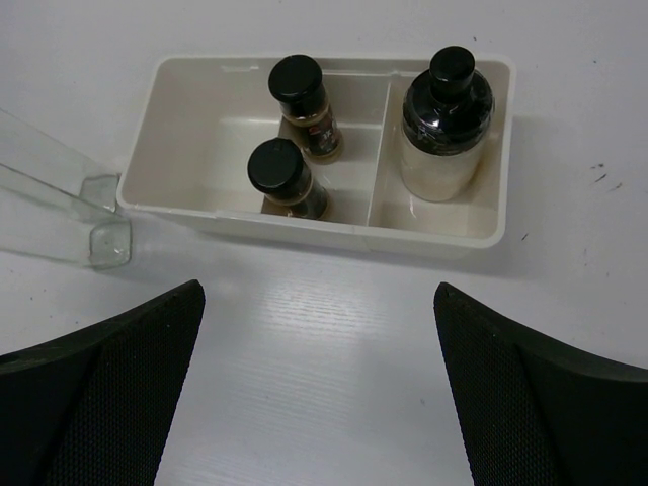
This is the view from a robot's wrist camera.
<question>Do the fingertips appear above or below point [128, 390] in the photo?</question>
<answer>In the photo, the fingertips are above point [128, 390].</answer>
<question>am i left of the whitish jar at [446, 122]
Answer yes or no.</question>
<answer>yes</answer>
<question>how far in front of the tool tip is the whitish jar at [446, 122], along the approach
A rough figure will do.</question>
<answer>134 mm along the approach axis.</answer>
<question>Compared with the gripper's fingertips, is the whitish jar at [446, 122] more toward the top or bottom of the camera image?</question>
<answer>The whitish jar at [446, 122] is nearer the top of the camera image than the gripper's fingertips.</answer>
